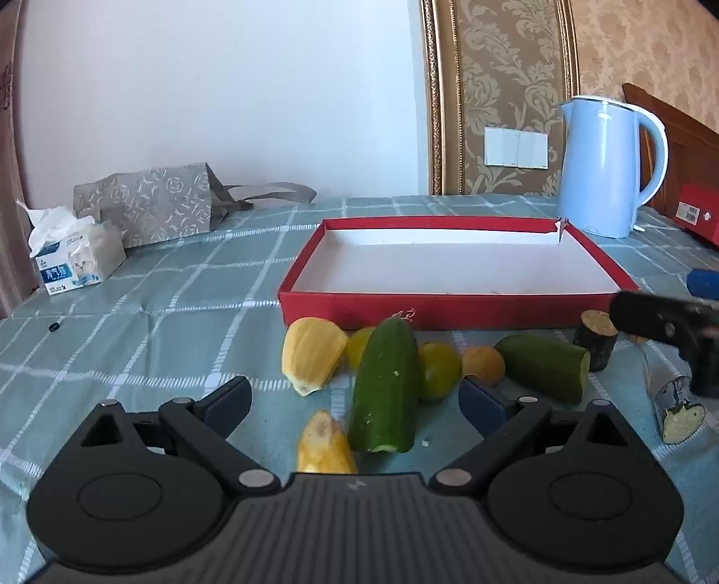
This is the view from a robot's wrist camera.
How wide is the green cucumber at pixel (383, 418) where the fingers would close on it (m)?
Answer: 0.03 m
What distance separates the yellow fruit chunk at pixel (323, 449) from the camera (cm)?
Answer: 13 cm
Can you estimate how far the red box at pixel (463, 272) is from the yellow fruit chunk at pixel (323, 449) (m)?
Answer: 0.26 m
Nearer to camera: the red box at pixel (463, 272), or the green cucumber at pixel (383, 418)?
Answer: the green cucumber
